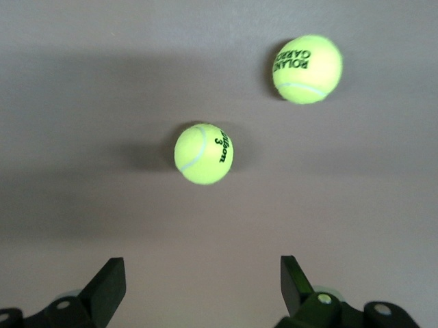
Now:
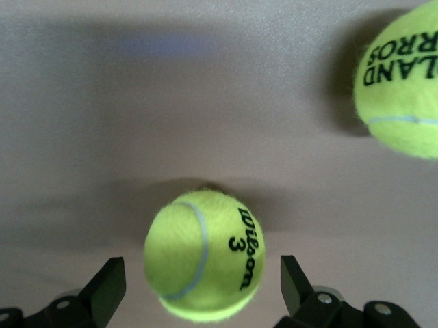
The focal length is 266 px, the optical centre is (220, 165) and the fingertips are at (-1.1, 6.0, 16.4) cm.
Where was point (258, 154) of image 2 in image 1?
[231, 108]
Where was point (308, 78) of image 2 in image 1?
[254, 70]
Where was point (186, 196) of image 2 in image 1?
[195, 125]
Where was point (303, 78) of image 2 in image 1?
[252, 69]
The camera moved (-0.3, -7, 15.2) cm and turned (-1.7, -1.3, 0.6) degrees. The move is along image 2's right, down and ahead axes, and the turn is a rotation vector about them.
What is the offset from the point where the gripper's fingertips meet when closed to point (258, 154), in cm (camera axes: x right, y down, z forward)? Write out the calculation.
In image 1: (231, 108)
Lens distortion: small
Without the rotation = (231, 108) rotated by (1.7, 1.3, -0.6) degrees = (237, 99)
Parallax in y = 99 - 154 = -55 px
Pixels from centre = 99 - 165 = -66 px
Depth = (focal length · move down - pixels from centre · move ahead) / parallax = (266 · (-7) - (-66) · 15.2) / (-55) = (-1862 - (-1003.2)) / (-55) = -858.8 / (-55) = 15.6 cm
Right of the camera = (x - centre x) · depth / focal length = (258 - 220) · 15.6 / 266 = 2.2 cm
Down from the camera = (y - centre y) · depth / focal length = (154 - 165) · 15.6 / 266 = -0.6 cm
From the fingertips = (right, down, depth) - fingertips = (2.2, -0.6, 15.6) - (-1.1, 6.0, 16.4) = (3.3, -6.6, -0.8) cm
Between the fingers? no
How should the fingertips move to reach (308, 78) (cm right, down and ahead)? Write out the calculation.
In image 1: (254, 70)
Lens distortion: small
Without the rotation = (254, 70) rotated by (1.7, 1.3, -0.6) degrees = (260, 60)
Parallax in x = 260 - 308 = -48 px
Pixels from centre = 260 - 220 = 40 px
Depth = (focal length · move right - pixels from centre · move ahead) / parallax = (266 · (-0.3) - 40 · 15.2) / (-48) = (-79.8 - 608) / (-48) = -687.8 / (-48) = 14.3 cm
Right of the camera = (x - centre x) · depth / focal length = (308 - 220) · 14.3 / 266 = 4.7 cm
Down from the camera = (y - centre y) · depth / focal length = (78 - 165) · 14.3 / 266 = -4.7 cm
From the fingertips = (right, down, depth) - fingertips = (4.7, -4.7, 14.3) - (-1.1, 6.0, 16.4) = (5.8, -10.7, -2.1) cm
Between the fingers? no
